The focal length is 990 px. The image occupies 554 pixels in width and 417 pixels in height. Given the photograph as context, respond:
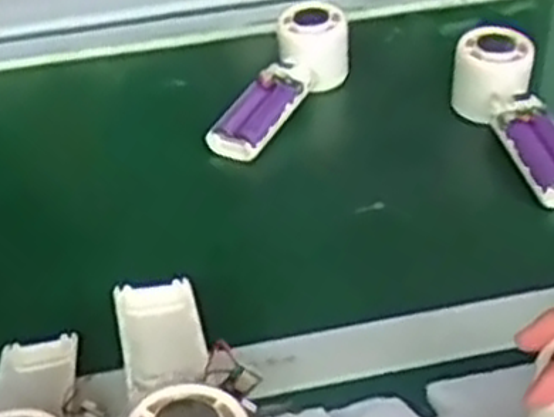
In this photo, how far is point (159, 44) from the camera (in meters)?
0.906

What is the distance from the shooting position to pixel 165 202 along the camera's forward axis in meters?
0.699

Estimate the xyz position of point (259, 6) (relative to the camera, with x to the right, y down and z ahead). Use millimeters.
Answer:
(-16, -184, 907)

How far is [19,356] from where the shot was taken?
0.561 meters

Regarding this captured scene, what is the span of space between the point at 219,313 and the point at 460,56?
0.878 ft

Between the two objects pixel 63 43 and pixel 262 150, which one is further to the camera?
pixel 63 43

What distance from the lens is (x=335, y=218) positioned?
675mm

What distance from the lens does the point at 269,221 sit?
68.8cm

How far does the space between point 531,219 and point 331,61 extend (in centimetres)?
21.8

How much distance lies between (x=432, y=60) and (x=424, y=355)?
1.143ft

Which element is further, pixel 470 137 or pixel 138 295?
pixel 470 137

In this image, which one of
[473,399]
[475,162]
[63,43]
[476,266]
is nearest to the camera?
[473,399]

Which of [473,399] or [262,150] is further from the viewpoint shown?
[262,150]

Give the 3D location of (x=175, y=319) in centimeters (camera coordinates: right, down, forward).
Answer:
(-5.6, 6.1, 54.7)

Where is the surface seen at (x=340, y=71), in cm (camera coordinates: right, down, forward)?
(5.1, -11.0, 80.5)

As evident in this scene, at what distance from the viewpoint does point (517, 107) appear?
71.3 cm

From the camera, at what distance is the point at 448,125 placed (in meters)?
0.770

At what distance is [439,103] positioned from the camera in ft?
2.566

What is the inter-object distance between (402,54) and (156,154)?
0.855ft

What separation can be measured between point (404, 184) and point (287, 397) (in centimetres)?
22.6

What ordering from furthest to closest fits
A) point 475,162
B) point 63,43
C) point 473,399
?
1. point 63,43
2. point 475,162
3. point 473,399

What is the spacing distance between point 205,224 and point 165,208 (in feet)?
0.104

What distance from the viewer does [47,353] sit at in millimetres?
563
